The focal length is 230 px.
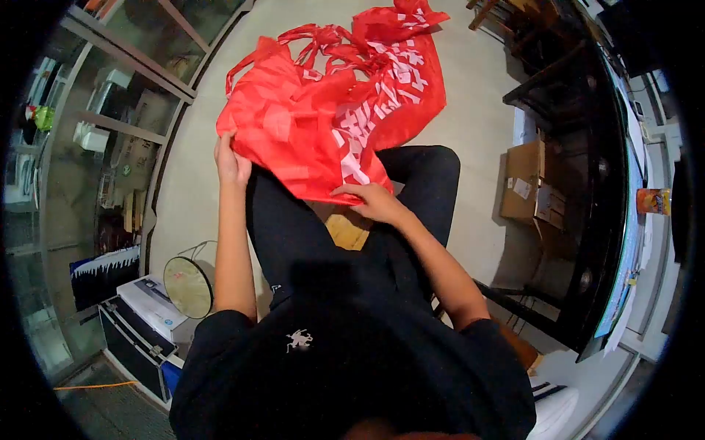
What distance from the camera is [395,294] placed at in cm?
44.1

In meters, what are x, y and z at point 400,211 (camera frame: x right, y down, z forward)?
(0.107, -0.001, 0.442)

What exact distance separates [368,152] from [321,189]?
5.62 inches

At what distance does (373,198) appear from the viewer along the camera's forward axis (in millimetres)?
457

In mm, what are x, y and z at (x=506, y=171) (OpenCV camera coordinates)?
(886, -224, 1005)

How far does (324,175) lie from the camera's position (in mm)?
464

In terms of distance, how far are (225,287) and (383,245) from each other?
326mm

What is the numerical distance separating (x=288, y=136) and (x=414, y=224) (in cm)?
29.4

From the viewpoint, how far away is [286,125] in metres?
0.385

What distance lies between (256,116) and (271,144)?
66 mm

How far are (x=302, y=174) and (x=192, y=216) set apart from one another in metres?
0.755

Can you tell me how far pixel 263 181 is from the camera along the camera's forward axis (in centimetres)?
49.5

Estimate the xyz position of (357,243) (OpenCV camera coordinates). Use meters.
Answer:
(0.029, 0.081, 0.582)

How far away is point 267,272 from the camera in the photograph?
0.477 meters

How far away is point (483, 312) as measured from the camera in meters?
0.288

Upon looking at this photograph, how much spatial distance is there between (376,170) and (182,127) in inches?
43.22

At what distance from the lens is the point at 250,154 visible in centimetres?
40.1

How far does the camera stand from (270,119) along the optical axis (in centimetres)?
38.1
